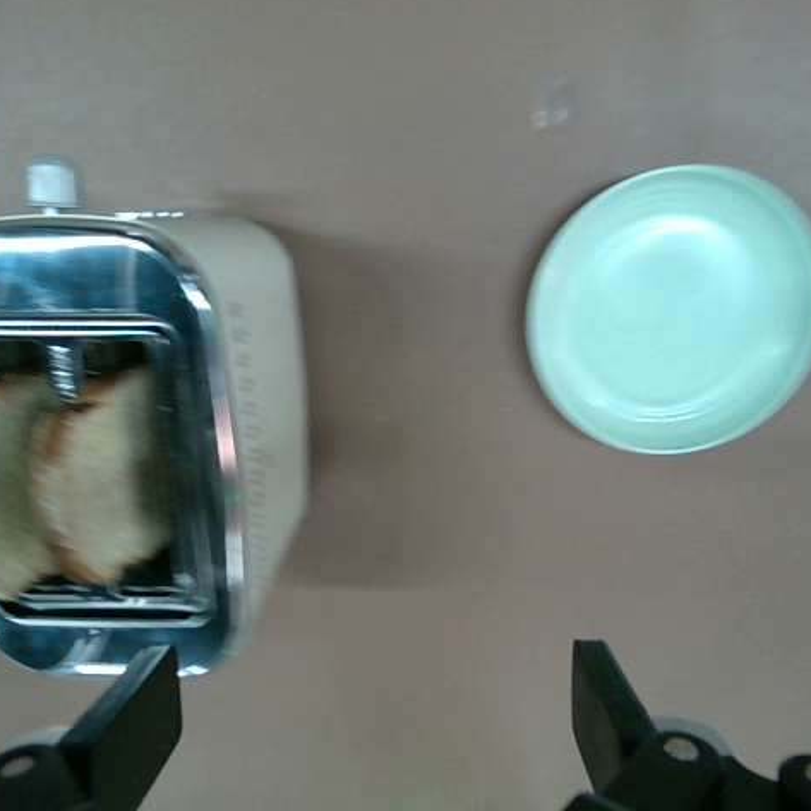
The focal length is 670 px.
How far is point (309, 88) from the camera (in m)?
0.445
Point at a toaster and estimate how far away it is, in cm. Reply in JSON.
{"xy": [67, 297], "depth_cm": 30.3}
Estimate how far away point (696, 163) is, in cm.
45.0
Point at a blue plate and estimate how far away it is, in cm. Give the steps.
Location: (681, 297)
Edges: (568, 419), (789, 198)
Size in pixels = √((789 - 568)² + (419 - 198)²) = 313 px
True size ≈ 20.5 cm
Distance = focal length × true size / size in pixels = 670 × 20.5 / 313 = 43.9 cm
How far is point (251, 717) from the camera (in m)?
0.593
